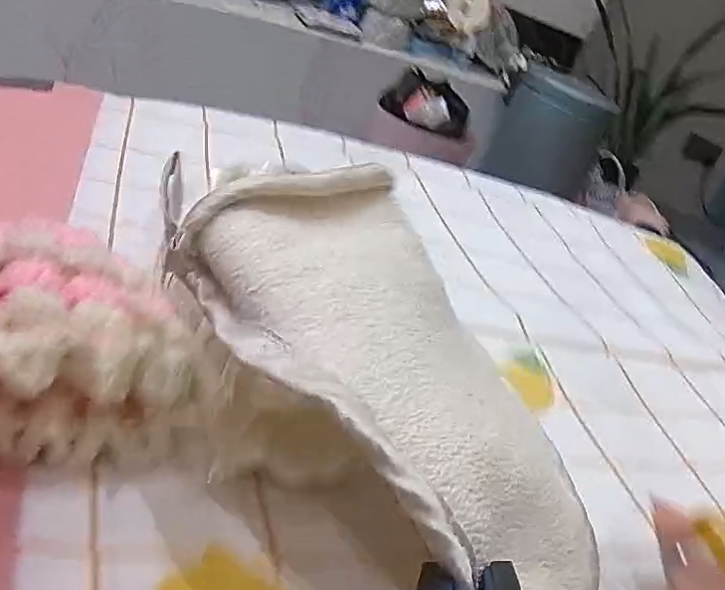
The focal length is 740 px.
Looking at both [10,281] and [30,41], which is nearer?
[10,281]

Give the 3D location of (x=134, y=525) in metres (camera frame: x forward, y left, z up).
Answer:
(0.181, 0.061, -0.058)

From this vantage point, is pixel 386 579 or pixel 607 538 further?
pixel 607 538

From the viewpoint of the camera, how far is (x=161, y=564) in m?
0.17

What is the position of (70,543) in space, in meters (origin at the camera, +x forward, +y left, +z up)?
(0.169, 0.075, -0.059)

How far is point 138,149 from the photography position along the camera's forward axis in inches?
15.33

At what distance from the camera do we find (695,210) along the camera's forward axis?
232.5cm

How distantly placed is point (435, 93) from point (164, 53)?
574 mm

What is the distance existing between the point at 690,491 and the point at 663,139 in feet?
6.96

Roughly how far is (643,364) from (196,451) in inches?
9.91

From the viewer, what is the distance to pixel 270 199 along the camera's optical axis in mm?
182

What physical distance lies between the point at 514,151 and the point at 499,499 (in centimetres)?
153.6

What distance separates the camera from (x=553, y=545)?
0.493 feet

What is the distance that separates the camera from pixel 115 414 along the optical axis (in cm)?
19.8

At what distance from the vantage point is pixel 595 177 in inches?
67.25

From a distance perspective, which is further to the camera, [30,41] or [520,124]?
[520,124]

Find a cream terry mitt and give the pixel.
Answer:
(364, 357)

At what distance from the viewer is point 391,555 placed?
19.7 cm
